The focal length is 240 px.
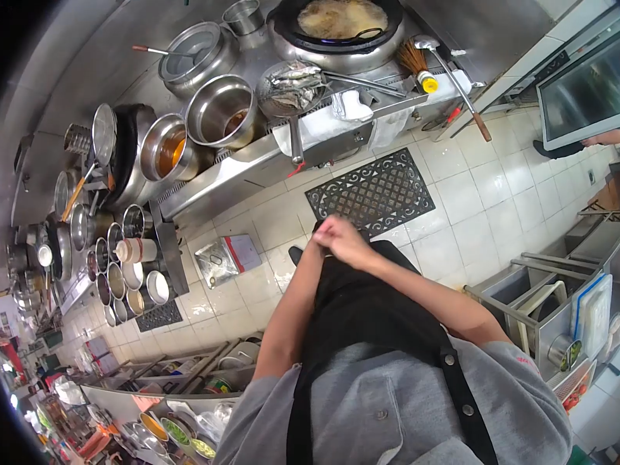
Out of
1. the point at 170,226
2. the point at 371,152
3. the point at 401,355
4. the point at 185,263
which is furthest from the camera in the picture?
the point at 185,263

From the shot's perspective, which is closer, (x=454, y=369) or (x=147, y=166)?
(x=454, y=369)

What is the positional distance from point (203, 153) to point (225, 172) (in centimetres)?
11.3

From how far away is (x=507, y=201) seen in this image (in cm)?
130.7

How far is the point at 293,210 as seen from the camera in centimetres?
155.2

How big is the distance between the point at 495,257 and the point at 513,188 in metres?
0.570

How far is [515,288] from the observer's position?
1081mm

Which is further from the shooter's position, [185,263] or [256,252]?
[185,263]

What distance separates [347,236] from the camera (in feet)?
1.560

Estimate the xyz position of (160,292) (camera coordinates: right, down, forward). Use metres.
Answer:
(-0.566, 0.216, 0.746)

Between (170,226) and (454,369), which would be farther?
(170,226)

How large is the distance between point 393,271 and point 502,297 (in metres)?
1.359

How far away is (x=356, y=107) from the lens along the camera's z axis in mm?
646

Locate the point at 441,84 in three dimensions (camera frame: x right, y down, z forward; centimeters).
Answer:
(45.0, -53.8, 63.5)

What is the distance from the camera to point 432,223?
141.9 centimetres

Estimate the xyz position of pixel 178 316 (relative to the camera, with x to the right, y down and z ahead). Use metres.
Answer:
(-1.194, 0.727, 1.796)

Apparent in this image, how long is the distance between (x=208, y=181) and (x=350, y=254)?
602 millimetres

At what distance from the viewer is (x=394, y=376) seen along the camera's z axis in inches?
8.91

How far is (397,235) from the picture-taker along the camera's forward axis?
144.7cm

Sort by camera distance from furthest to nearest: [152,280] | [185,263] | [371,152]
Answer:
[185,263] → [371,152] → [152,280]

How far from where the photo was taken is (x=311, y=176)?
4.974 feet

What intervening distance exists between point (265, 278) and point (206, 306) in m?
0.622

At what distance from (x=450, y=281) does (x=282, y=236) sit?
118.4cm
